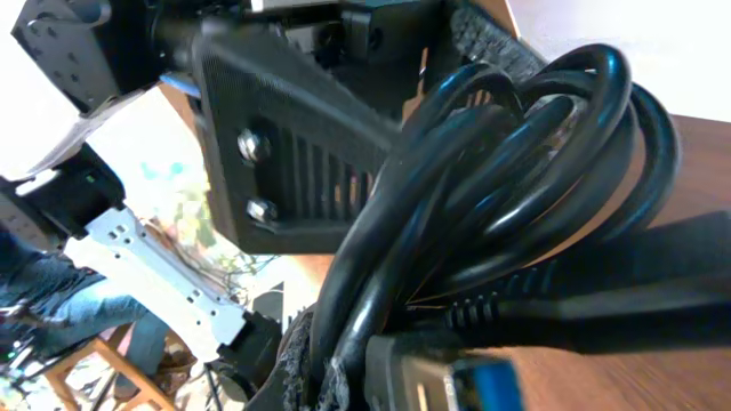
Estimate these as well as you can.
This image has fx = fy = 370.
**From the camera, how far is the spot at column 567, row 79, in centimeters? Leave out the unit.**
10.8

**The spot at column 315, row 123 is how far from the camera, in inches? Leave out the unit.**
3.4

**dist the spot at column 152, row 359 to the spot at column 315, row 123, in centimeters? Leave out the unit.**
192.0

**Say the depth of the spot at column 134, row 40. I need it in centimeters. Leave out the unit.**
19.4

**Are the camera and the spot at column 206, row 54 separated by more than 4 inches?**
Nope.

